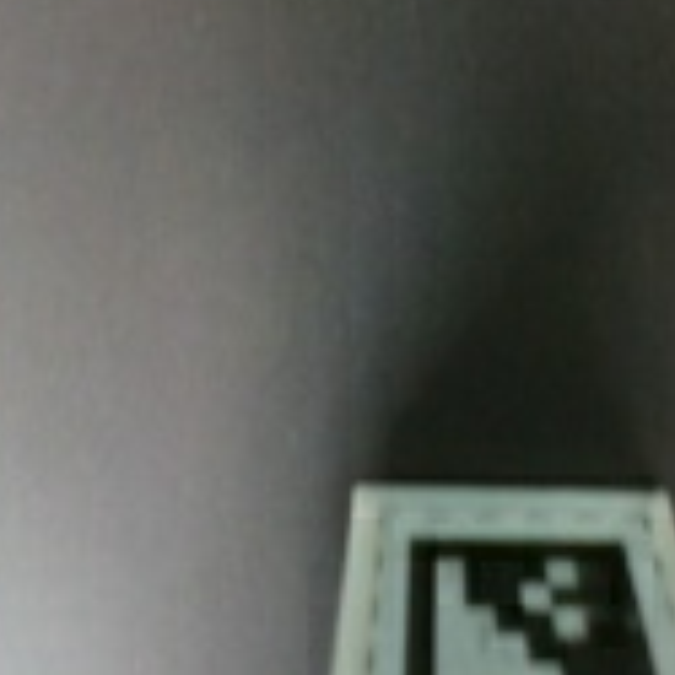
1. In this photo, does pixel <499, 305> lie less than 20 cm from the point the shot was taken from? (yes/no)
Yes.
2. More than 3.5 cm between the camera and pixel <629, 526>? (yes/no)
Yes.
3. In this picture, how far from the camera is pixel <612, 315>?
Roughly 7.7 cm.
4. How far from pixel <197, 650> is pixel <499, 305>?
Roughly 3.8 cm.
5. Estimate the distance from the camera to pixel <515, 569>.
Roughly 7.2 cm.
6. is the camera less than 20 cm away from pixel <137, 418>
(yes/no)
Yes.
